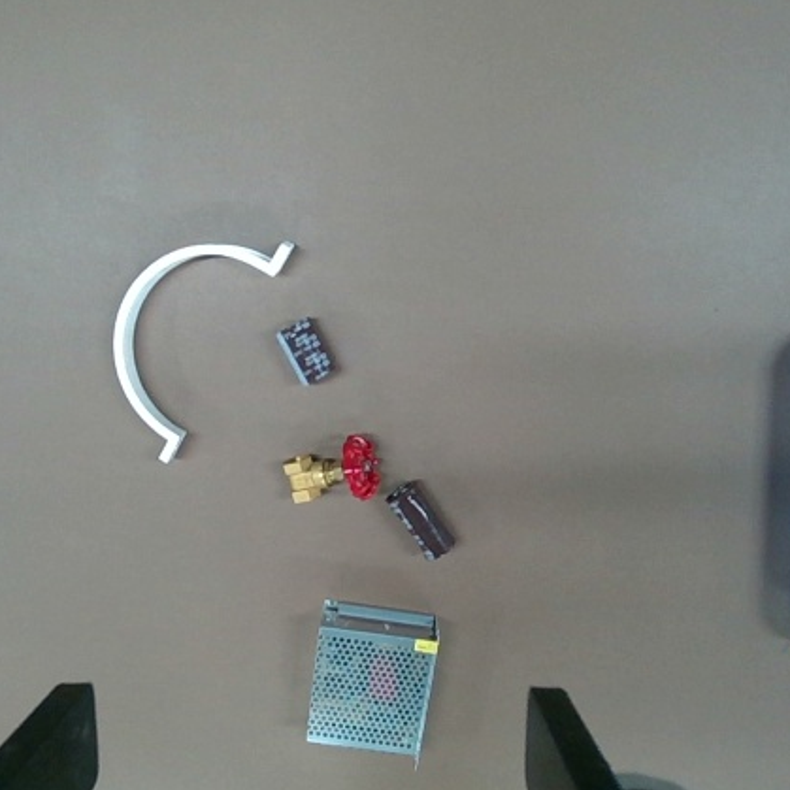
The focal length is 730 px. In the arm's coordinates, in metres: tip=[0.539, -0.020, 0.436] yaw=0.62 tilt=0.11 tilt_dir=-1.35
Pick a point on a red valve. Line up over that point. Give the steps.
Red valve: at (361, 462)
Spot straight below the gripper: (366, 426)
Error right in the image: about -0.003 m
Error up in the image: about -0.022 m
Image right, in the arm's axes = (cos(yaw), sin(yaw)) = (cos(0.62), sin(0.62)) = (0.814, 0.581)
Image up, in the arm's axes = (-sin(yaw), cos(yaw)) = (-0.581, 0.814)
Move = error right * image right + error up * image up = -0.003 * (0.814, 0.581) + (-0.022) * (-0.581, 0.814) = (0.010, -0.020) m
Goal = tip + move = (0.539, -0.020) + (0.010, -0.020) = (0.549, -0.040) m
Length of the move = sqrt(0.010^2 + (-0.020)^2) = 0.022 m
Lined up before the move (within 0.02 m)? 0.022 >= 0.02, so no
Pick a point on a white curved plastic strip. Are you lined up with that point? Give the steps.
White curved plastic strip: at (268, 264)
Spot straight below the gripper: (366, 426)
Error right in the image: about -0.071 m
Error up in the image: about 0.128 m
Image right, in the arm's axes = (cos(yaw), sin(yaw)) = (cos(0.62), sin(0.62)) = (0.814, 0.581)
Image up, in the arm's axes = (-sin(yaw), cos(yaw)) = (-0.581, 0.814)
Move = error right * image right + error up * image up = -0.071 * (0.814, 0.581) + 0.128 * (-0.581, 0.814) = (-0.132, 0.063) m
Goal = tip + move = (0.539, -0.020) + (-0.132, 0.063) = (0.407, 0.043) m
Length of the move = sqrt((-0.132)^2 + 0.063^2) = 0.146 m
Lined up (within 0.02 m)? 0.146 >= 0.02, so no
